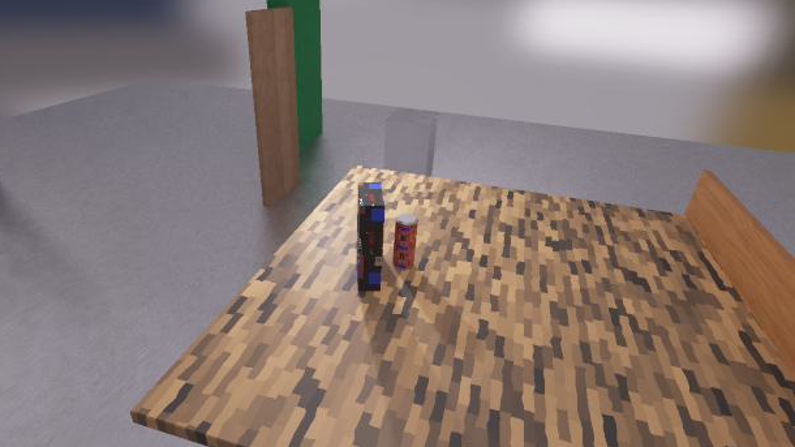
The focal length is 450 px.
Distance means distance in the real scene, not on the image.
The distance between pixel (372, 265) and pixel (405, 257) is 12.2 cm.
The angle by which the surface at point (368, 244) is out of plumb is 0°.
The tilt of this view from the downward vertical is 61°.
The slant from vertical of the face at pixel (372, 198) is 89°.
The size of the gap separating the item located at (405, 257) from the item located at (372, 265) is 3.8 cm.
